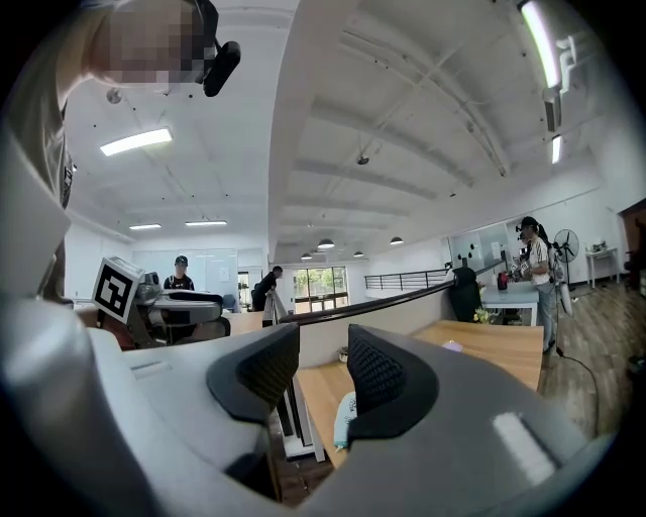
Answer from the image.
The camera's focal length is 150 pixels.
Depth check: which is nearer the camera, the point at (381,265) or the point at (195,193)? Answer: point at (195,193)
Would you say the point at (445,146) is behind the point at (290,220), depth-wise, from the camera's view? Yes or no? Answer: no
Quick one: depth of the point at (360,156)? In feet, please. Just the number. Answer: 6.8
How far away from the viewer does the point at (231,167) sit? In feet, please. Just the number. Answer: 9.5
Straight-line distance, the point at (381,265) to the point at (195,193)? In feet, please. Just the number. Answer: 27.5
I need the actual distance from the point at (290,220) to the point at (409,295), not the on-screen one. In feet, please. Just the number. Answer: 16.9
